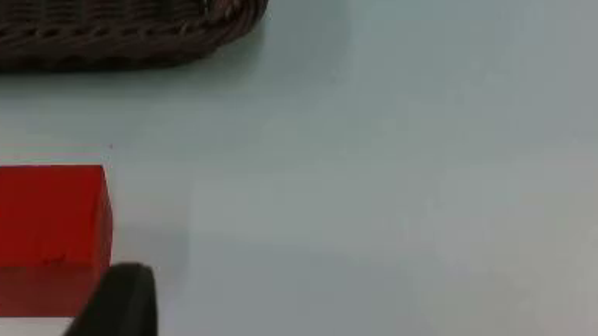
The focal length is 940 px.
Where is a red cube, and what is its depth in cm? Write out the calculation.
Position in the image: (47, 222)
Opposite edges: (42, 167), (42, 316)
Size in pixels = 316 - 167 = 149 px
Actual size ≈ 6.5 cm
Depth = focal length × actual size / size in pixels = 940 × 6.5 / 149 = 41.0 cm
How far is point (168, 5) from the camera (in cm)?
50.7
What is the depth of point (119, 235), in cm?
43.5
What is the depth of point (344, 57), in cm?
49.7
